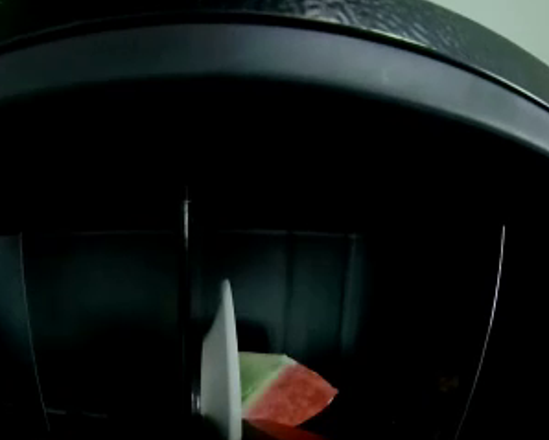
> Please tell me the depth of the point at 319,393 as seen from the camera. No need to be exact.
It's about 12 cm away.
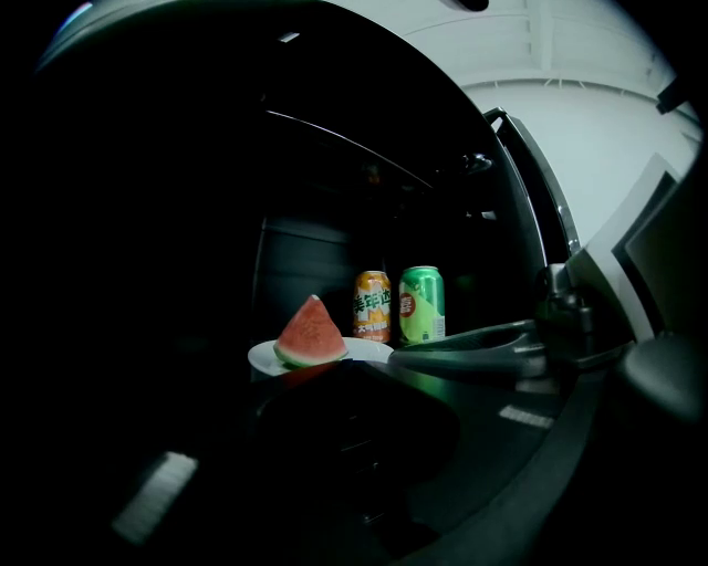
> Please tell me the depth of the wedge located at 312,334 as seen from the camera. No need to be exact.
It's about 15 cm away.
